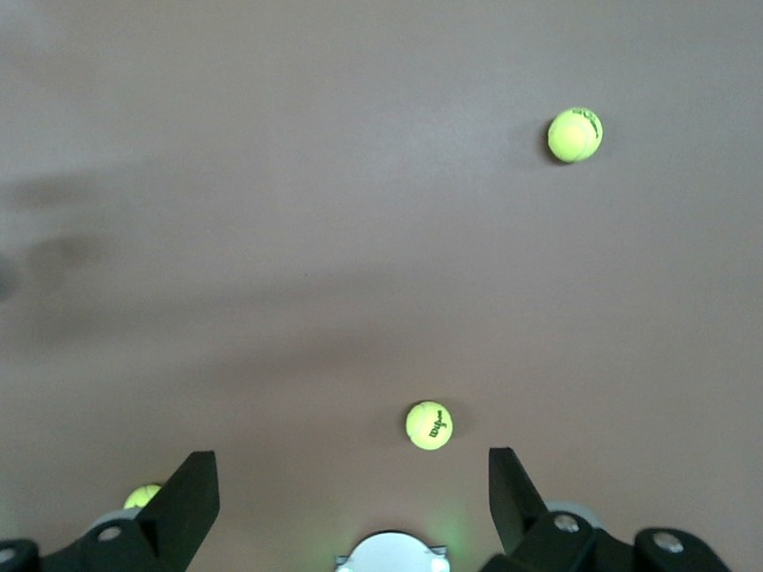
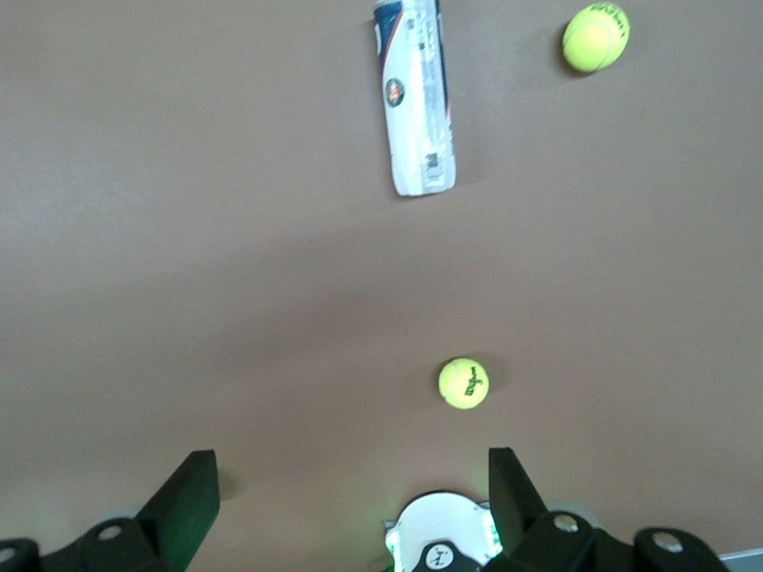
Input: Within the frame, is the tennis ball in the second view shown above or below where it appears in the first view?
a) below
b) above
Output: a)
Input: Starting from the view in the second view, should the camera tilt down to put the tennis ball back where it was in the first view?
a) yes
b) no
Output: a)
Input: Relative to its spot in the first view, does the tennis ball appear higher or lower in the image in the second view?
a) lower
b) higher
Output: a)
